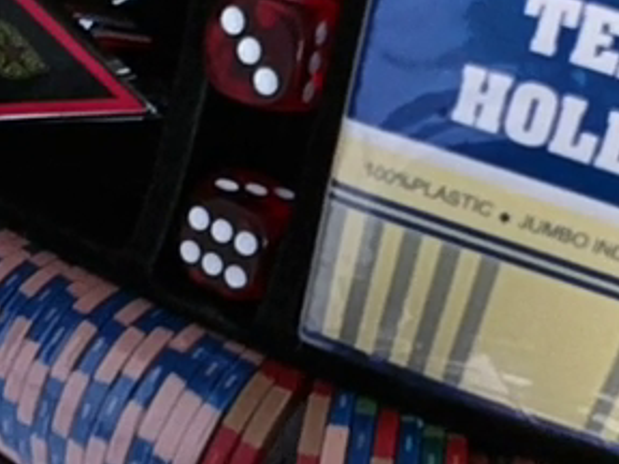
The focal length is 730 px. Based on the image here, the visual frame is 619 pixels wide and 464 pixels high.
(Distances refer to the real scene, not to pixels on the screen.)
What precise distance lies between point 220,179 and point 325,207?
23 millimetres

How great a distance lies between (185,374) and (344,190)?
1.43 inches

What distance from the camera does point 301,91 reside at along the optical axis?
0.100 m

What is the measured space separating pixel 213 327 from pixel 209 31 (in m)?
0.045

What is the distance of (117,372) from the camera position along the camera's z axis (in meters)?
0.105

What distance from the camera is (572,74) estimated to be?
75 mm

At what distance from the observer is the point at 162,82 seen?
0.111 m

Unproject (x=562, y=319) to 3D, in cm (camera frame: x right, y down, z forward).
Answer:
(3.1, 1.1, 8.6)

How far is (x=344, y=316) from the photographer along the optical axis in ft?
0.327

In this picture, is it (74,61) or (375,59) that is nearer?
(375,59)

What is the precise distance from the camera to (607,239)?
0.263 ft

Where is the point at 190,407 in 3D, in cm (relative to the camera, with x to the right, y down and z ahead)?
(-1.7, 2.5, 10.1)

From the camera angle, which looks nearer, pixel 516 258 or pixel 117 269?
pixel 516 258

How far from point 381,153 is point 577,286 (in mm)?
29

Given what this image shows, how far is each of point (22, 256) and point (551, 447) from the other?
0.089 meters

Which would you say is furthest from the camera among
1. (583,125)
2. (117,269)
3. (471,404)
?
(117,269)

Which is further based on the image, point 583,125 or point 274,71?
point 274,71

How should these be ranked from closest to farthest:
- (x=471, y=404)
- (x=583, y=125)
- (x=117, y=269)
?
(x=583, y=125) → (x=471, y=404) → (x=117, y=269)

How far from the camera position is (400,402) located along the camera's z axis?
102mm

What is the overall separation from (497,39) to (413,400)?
51 millimetres

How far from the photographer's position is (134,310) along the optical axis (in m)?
0.113

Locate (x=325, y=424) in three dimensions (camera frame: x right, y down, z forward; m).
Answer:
(0.002, 0.027, 0.100)

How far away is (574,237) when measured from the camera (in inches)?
3.23
